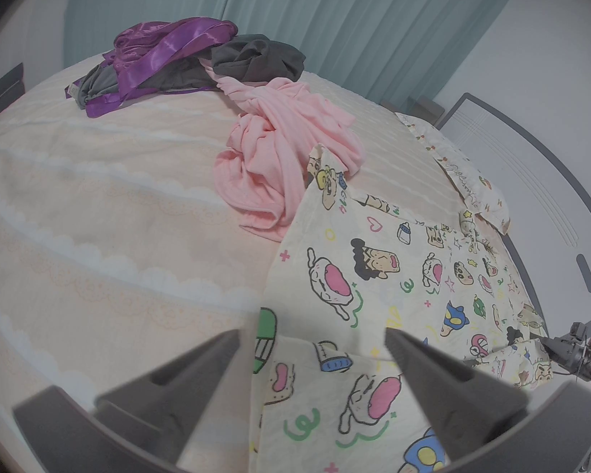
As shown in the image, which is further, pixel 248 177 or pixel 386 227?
pixel 386 227

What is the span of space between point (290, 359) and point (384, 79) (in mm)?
1696

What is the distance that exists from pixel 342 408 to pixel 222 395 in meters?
0.070

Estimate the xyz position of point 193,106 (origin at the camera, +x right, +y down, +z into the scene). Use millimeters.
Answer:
(-156, -193, 227)

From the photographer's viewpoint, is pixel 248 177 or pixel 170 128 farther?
pixel 170 128

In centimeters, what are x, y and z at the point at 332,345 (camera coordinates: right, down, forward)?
(2.3, 7.0, 10.9)

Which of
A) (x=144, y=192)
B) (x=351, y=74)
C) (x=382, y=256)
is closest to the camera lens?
(x=144, y=192)

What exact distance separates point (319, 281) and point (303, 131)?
142 mm

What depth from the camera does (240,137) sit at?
6.10 inches

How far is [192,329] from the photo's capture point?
0.309 feet

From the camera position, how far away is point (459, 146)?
0.808m

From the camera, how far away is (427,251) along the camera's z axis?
0.209m

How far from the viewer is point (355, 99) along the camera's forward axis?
2.363ft

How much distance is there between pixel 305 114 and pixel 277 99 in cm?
3.6

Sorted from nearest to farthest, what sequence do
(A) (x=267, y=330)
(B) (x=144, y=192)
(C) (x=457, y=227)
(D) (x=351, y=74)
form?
1. (A) (x=267, y=330)
2. (B) (x=144, y=192)
3. (C) (x=457, y=227)
4. (D) (x=351, y=74)

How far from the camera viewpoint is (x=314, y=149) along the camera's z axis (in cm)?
17.1

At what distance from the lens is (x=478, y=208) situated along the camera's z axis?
0.414m

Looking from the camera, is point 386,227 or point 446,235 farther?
point 446,235

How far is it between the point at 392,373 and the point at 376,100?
1.702 meters

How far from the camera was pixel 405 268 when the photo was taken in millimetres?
180

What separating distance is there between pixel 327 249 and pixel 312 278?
0.031m

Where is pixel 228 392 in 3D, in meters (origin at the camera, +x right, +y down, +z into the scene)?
(-0.038, 0.084, 0.080)

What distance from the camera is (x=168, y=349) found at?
8.3 cm
